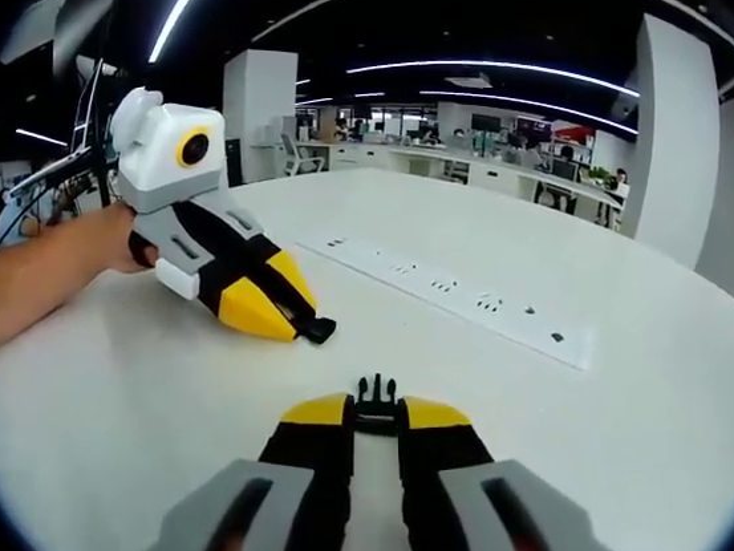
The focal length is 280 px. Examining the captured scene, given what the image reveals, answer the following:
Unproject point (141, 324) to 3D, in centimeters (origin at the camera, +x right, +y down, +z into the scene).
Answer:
(-18.7, 4.0, 17.0)

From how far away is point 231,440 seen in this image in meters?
0.106

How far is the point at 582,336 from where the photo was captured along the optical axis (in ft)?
0.597

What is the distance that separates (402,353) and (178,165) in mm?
190

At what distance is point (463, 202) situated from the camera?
23.42 inches

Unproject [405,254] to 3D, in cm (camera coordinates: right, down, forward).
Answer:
(4.4, -2.4, 31.3)

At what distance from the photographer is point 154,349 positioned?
0.492 ft

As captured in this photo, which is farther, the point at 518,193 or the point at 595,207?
the point at 595,207

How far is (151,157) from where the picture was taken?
0.121 meters

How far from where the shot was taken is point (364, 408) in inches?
4.79

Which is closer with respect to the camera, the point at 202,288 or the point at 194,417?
the point at 194,417

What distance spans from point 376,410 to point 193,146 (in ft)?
0.622

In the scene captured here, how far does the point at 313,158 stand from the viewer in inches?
115.58

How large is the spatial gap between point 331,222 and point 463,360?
0.967 feet

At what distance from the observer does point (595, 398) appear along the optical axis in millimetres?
123

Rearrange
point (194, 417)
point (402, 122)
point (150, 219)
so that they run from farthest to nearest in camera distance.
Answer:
1. point (402, 122)
2. point (150, 219)
3. point (194, 417)

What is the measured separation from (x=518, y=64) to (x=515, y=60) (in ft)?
0.258

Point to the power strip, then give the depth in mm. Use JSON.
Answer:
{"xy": [443, 286], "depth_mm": 252}
